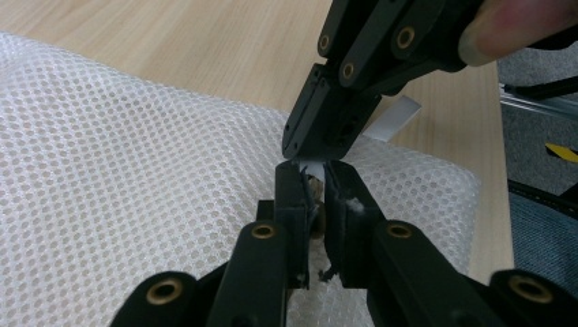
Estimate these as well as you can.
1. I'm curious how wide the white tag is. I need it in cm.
1
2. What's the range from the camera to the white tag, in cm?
13
